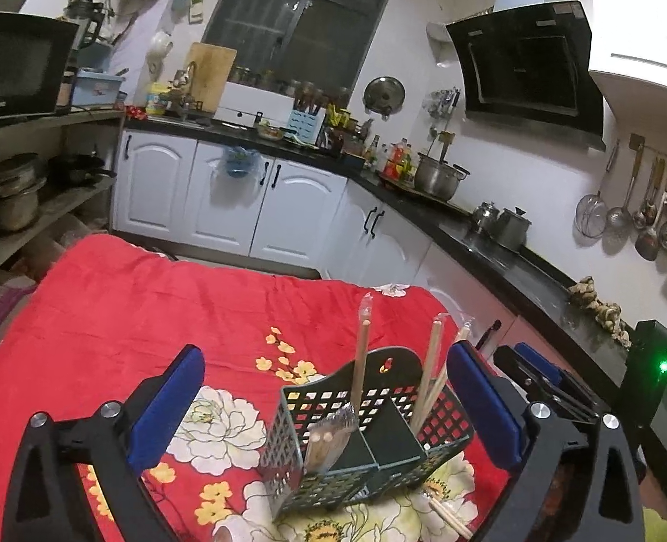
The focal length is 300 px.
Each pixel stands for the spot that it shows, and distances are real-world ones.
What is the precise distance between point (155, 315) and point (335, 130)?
6.021 ft

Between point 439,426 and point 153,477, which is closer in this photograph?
point 153,477

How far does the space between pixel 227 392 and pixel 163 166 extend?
139.3 centimetres

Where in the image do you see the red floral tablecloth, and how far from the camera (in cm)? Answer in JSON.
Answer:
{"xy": [129, 308], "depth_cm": 34.6}

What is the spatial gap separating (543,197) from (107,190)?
2080 mm

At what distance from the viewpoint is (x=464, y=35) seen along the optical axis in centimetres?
106.3

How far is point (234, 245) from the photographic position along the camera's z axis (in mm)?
1615

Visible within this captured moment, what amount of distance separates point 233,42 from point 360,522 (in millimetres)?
2428

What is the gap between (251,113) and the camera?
5.682 ft

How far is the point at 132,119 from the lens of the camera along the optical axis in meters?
1.09

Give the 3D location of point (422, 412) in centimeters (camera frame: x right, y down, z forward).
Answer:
(9.2, 14.3, 26.8)

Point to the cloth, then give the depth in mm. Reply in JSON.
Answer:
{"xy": [462, 487], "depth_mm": 274}

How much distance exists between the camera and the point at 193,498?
0.18 m

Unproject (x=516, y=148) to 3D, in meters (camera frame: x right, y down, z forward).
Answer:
(0.904, -0.594, 1.167)

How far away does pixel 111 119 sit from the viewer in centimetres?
102.1

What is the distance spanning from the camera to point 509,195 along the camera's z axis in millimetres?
1204

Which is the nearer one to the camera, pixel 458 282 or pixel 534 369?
pixel 534 369

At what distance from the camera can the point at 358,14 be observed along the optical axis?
160.4 cm

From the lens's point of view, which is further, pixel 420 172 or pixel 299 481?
pixel 420 172
